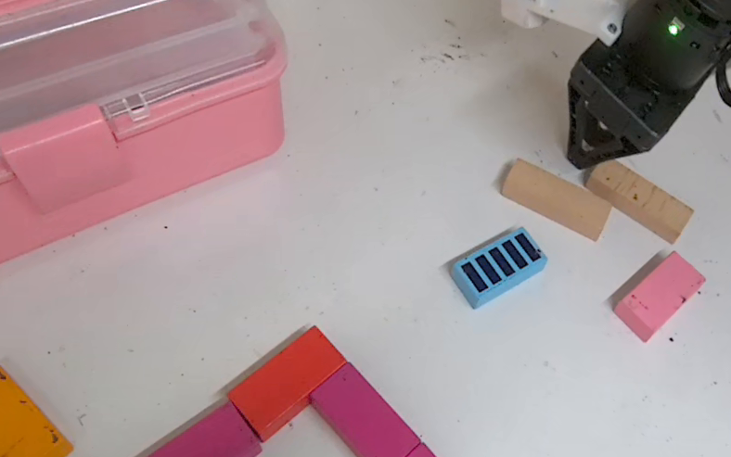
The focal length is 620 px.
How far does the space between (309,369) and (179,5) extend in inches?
7.39

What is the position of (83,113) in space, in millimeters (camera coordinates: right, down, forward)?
(-136, -50, 348)

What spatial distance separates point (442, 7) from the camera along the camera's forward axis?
539 millimetres

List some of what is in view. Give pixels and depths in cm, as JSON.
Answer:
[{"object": "red block", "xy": [288, 384], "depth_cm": 34.0}, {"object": "orange block", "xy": [8, 426], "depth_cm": 32.9}]

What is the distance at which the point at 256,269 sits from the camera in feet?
1.297

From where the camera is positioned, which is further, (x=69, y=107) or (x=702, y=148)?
(x=702, y=148)

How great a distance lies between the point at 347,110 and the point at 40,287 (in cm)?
22.1

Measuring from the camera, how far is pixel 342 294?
386 millimetres

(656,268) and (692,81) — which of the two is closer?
(692,81)

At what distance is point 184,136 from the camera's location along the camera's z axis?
15.42 inches

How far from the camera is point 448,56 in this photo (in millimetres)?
507

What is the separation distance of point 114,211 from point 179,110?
8.1cm

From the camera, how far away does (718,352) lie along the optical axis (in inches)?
14.23

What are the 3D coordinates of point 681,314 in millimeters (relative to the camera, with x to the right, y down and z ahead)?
(208, 53, 377)

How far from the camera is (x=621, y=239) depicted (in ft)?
1.347

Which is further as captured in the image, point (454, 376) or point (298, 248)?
point (298, 248)

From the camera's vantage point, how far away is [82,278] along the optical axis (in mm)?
392

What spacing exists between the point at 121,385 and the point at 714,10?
36.8cm
